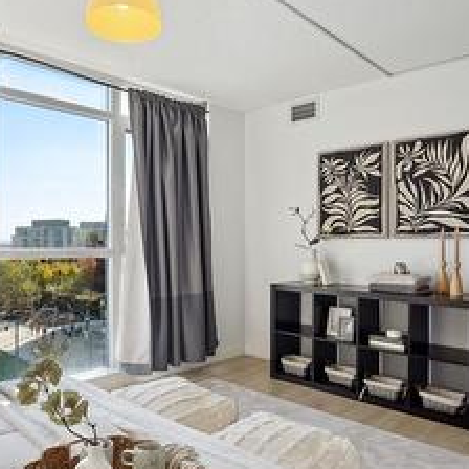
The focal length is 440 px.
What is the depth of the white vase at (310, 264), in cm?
348.2
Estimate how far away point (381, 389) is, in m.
2.885
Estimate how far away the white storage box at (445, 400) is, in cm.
263.7
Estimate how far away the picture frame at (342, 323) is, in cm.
324.4
